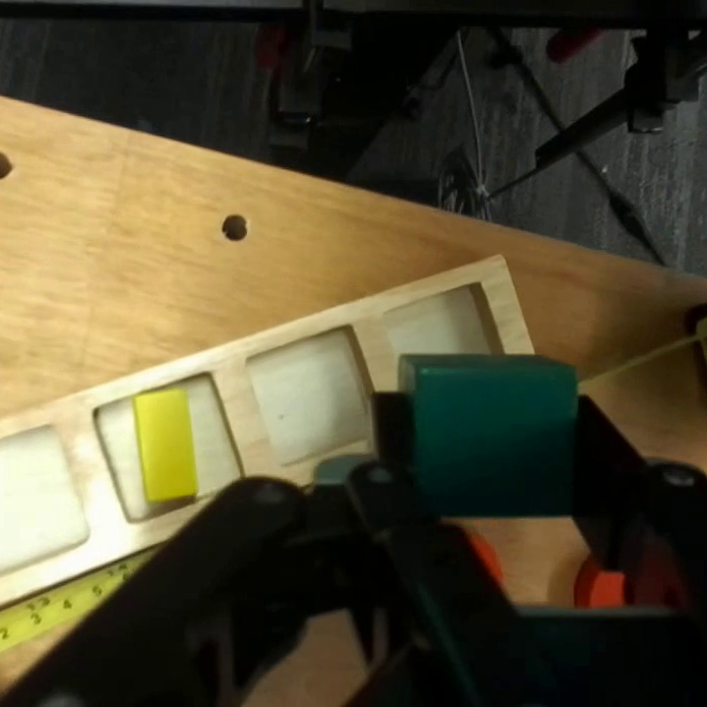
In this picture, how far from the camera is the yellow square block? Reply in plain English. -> I'd estimate 9 in.
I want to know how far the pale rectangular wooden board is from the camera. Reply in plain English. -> About 10 in from the camera.
